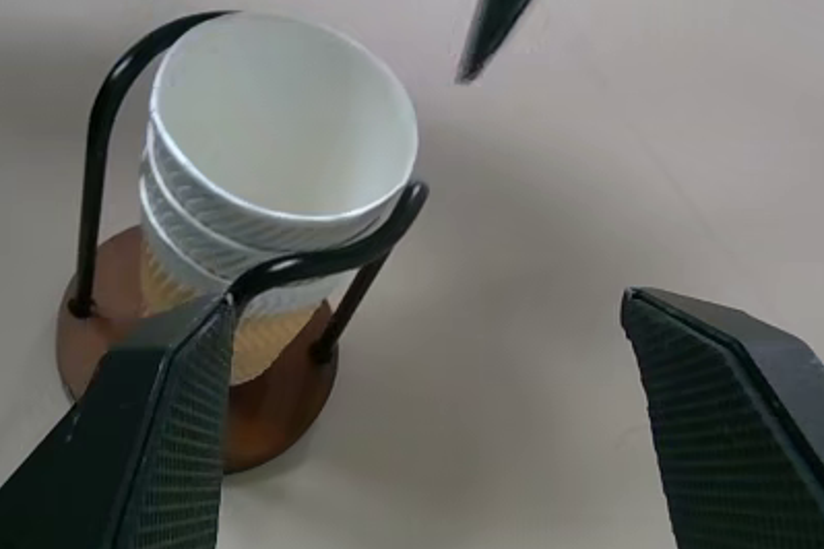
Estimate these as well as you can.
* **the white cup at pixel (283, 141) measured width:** 6.8 cm
